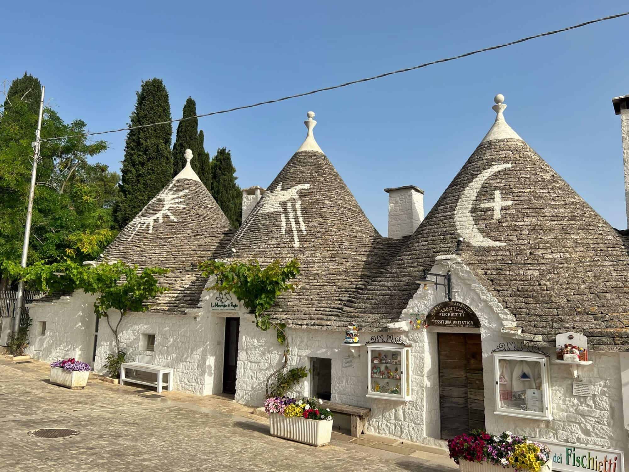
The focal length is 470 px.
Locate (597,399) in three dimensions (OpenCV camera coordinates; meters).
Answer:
(4.31, 2.49, 7.11)

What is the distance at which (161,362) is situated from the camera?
44.0 ft

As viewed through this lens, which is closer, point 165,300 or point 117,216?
point 165,300

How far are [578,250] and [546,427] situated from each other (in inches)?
126

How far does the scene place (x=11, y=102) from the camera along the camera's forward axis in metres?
23.0

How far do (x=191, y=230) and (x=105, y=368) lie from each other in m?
5.24

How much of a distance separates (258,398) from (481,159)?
7732 mm

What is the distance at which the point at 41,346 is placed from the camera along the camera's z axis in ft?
56.7

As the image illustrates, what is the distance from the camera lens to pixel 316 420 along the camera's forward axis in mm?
8250

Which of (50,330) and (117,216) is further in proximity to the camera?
(117,216)

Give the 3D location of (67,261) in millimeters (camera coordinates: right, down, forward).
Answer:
(-8243, 845, 15602)

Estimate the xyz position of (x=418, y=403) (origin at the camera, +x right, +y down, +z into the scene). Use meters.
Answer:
(1.93, 3.13, 8.73)

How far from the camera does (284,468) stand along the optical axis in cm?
686

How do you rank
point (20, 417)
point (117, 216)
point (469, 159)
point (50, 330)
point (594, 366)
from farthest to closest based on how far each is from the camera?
point (117, 216)
point (50, 330)
point (469, 159)
point (20, 417)
point (594, 366)

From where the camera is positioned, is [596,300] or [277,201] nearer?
[596,300]

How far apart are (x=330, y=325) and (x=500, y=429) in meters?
3.76

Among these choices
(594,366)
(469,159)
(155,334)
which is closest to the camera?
(594,366)

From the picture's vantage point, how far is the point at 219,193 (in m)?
31.5

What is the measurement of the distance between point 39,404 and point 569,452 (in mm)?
10307

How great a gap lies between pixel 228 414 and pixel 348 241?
5502 mm

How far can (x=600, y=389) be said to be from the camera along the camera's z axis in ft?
23.3

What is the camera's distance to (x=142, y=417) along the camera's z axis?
9672mm

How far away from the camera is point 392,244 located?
13.5 meters
